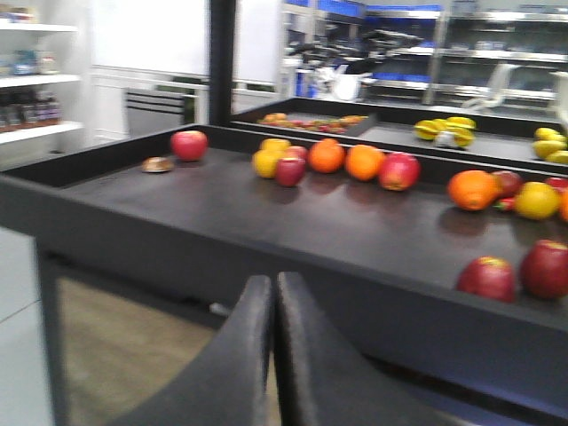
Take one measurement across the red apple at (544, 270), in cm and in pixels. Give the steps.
Physical size ≈ 8.3 cm
Opposite edges: (544, 240), (544, 297)
Size in pixels = 297 − 240 = 57 px
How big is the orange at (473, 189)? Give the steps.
Physical size ≈ 9.4 cm
Opposite edges: (457, 173), (489, 204)
Size in pixels = √((489 − 457)² + (204 − 173)²) = 45 px
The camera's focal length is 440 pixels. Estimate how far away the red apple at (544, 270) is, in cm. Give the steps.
Depth = focal length × physical size / size in pixels = 440 × 8.3 / 57 = 64.1 cm
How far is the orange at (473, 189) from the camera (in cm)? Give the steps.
Depth = focal length × physical size / size in pixels = 440 × 9.4 / 45 = 91.9 cm
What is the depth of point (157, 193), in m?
1.01
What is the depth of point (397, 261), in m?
0.75
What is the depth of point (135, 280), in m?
0.84
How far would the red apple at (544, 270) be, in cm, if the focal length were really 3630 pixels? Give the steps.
Depth = focal length × physical size / size in pixels = 3630 × 8.3 / 57 = 528.6 cm
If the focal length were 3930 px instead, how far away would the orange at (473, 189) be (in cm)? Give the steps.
Depth = focal length × physical size / size in pixels = 3930 × 9.4 / 45 = 820.9 cm
